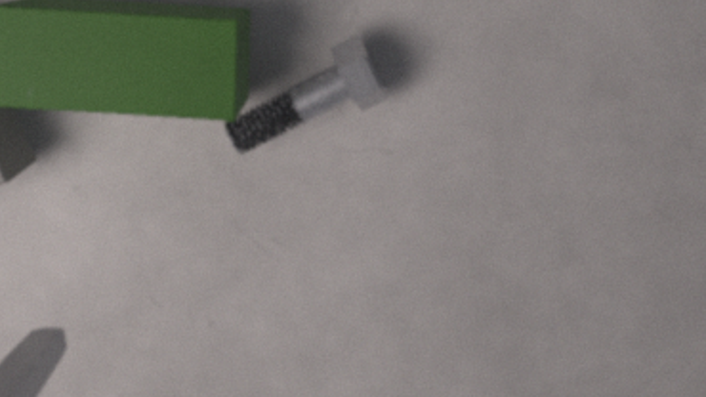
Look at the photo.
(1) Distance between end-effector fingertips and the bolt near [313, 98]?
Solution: My estimate: 0.133 meters.
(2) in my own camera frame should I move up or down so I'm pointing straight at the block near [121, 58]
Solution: I'd say up.
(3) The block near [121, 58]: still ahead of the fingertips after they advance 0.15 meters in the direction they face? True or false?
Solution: False
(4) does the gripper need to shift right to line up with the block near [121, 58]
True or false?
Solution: False
